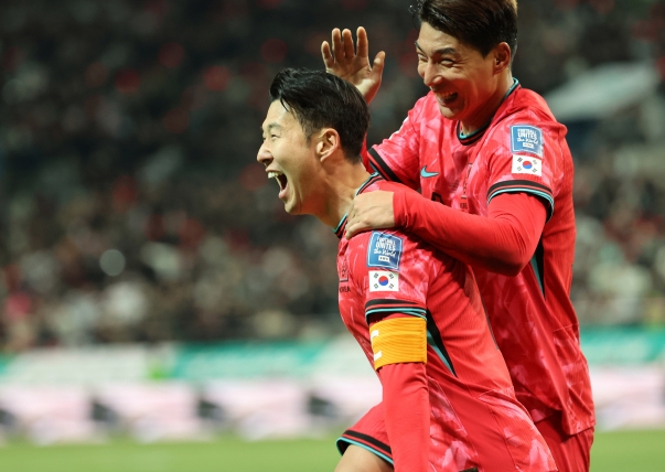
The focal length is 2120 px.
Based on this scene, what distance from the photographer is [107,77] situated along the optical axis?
3594 cm

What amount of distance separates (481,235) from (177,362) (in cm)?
1894

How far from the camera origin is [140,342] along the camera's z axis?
24703 mm

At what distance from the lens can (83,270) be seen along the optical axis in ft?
95.3

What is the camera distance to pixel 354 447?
23.0ft

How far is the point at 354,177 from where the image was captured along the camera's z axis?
264 inches

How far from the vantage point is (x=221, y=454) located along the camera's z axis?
73.5ft

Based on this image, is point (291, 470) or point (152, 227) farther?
point (152, 227)

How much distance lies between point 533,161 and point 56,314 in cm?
2061

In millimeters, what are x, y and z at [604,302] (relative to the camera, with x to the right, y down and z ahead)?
(2966, 726, 23126)

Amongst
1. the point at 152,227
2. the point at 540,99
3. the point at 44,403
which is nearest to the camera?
the point at 540,99

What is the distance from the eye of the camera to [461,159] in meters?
7.36

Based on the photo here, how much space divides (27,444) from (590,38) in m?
12.8

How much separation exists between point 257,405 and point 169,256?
5466mm

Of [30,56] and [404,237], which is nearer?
[404,237]

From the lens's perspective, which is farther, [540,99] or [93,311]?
[93,311]

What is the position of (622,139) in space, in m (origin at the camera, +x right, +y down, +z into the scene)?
(4.22, -1.40, 30.89)

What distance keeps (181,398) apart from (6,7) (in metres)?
14.5

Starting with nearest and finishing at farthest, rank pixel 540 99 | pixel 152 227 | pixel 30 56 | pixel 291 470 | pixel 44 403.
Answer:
pixel 540 99, pixel 291 470, pixel 44 403, pixel 152 227, pixel 30 56

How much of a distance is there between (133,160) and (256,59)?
277 cm

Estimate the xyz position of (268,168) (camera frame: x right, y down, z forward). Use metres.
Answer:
(-0.21, -0.22, 6.82)

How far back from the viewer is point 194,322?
25000mm

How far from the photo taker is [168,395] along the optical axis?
2503 cm
